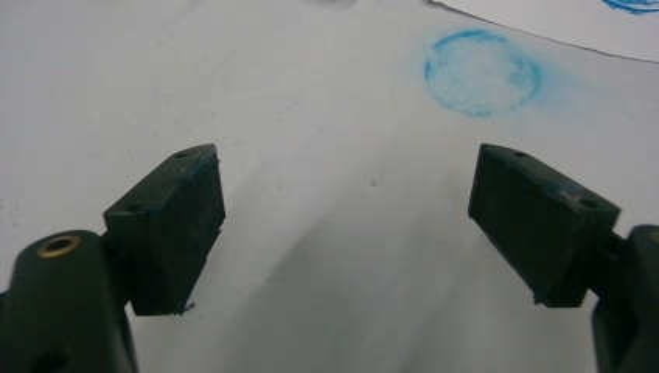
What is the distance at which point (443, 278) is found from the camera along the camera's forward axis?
10.6cm

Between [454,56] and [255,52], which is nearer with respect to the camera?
[454,56]

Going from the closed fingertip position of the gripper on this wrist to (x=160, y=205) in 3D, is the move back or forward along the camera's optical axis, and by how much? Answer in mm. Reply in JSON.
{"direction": "back", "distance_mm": 39}

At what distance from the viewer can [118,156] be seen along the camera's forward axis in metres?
0.154

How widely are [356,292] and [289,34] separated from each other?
13.3cm

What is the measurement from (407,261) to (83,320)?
8.7 centimetres

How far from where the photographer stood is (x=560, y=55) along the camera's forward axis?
0.456ft

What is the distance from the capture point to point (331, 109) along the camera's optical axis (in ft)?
0.478

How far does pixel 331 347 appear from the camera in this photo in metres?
0.102

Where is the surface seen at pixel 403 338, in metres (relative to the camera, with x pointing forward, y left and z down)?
(0.100, -0.022, 0.045)

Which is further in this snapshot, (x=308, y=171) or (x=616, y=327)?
(x=308, y=171)

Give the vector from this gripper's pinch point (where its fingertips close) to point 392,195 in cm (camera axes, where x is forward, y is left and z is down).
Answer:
(1.5, -1.8, 0.8)

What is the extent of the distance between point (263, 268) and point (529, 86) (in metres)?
0.125

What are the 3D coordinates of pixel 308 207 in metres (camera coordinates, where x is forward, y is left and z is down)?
(0.125, 0.008, 0.008)

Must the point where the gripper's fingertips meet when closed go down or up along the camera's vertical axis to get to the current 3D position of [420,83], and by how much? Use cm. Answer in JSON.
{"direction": "up", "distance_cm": 4.0}

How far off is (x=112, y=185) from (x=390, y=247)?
12.1cm

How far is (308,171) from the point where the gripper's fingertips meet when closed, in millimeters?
28

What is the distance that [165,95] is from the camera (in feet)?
0.550

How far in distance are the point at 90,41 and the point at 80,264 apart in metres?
0.201

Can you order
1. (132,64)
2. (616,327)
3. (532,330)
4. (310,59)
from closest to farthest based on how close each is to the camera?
(616,327) → (532,330) → (310,59) → (132,64)

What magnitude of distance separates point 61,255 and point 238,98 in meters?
0.110

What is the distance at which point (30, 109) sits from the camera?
180 millimetres

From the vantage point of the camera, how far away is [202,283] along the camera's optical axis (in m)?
0.118

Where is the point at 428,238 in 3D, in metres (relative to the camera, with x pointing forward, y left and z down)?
(0.113, -0.033, 0.017)

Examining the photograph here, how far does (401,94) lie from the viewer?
14.3 cm

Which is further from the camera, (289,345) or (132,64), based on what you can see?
(132,64)

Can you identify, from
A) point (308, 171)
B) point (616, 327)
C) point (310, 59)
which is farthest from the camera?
point (310, 59)
